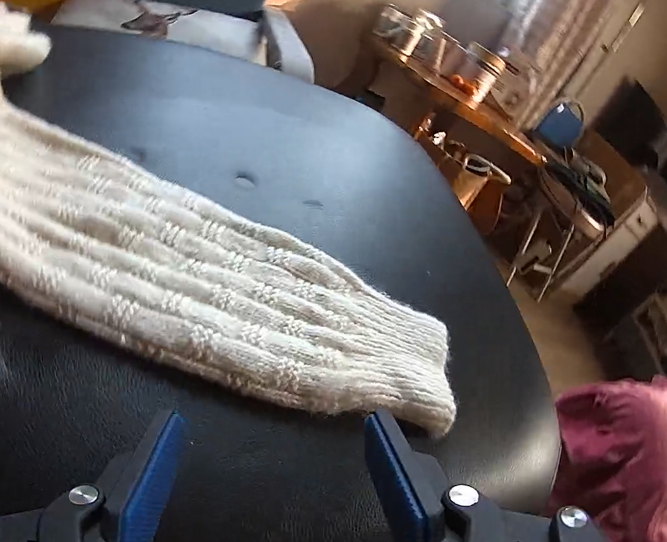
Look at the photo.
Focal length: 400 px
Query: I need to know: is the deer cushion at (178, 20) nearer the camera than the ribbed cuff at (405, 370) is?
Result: no
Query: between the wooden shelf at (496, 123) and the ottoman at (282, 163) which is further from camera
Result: Seen from the camera, of the wooden shelf at (496, 123) and the ottoman at (282, 163) the further one is the wooden shelf.
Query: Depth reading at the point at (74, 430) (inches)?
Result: The range from the camera to the point at (74, 430) is 4.5 inches.
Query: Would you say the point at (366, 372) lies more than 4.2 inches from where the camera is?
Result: yes
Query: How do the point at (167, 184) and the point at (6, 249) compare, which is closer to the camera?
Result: Between the point at (6, 249) and the point at (167, 184), the nearer to the camera turns out to be the point at (6, 249).
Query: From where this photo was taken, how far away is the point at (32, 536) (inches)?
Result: The camera is separated from the point at (32, 536) by 2.1 inches.
